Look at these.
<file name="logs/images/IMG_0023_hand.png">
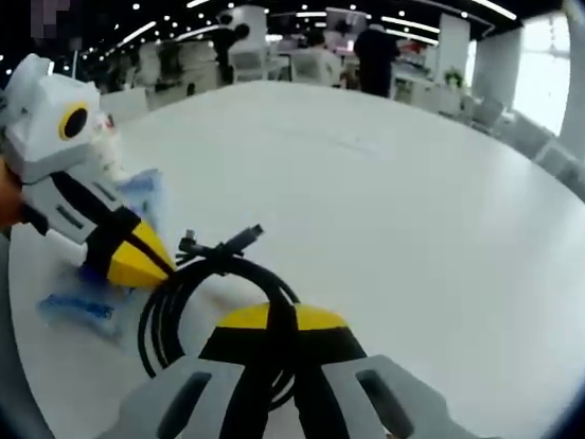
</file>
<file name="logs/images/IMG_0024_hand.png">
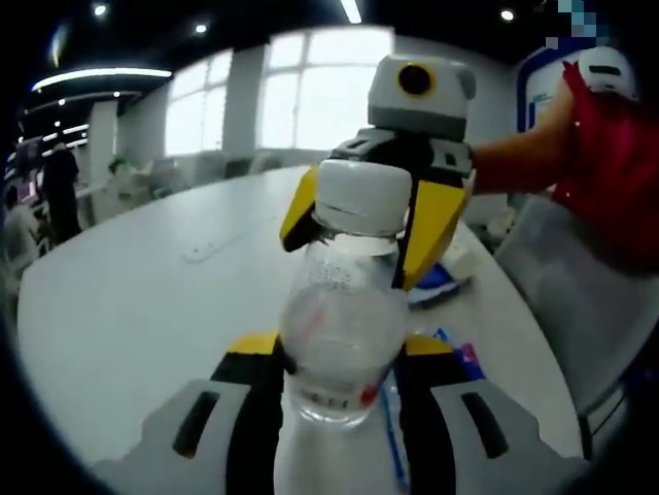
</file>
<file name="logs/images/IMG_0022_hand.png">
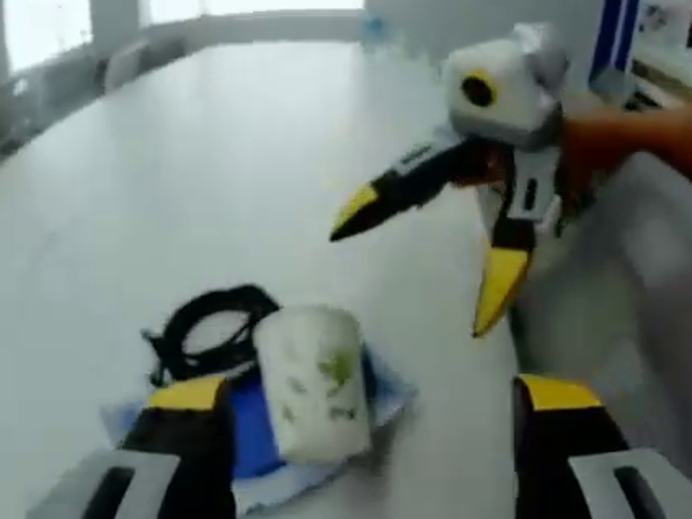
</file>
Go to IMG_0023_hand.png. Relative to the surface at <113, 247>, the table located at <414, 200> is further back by 14.8 cm.
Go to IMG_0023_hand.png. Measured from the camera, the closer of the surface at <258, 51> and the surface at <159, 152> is the surface at <159, 152>.
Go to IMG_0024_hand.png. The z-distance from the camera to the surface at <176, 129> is 278.4 cm.
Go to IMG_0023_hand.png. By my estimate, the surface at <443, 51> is 306.0 cm from the camera.
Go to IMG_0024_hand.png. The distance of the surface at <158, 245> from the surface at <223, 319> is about 29.2 cm.
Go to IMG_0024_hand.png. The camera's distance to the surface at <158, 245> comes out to 34.6 cm.
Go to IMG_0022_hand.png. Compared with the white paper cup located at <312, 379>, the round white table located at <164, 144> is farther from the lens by 38.9 cm.
